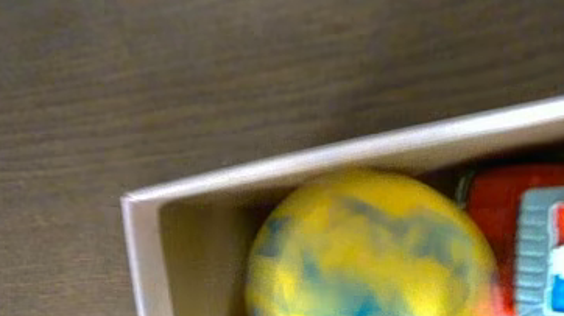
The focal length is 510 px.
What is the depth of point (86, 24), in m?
0.254
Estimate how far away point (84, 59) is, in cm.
25.4
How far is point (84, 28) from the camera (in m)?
0.254
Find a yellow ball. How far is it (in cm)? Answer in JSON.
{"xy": [373, 266], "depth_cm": 13.7}
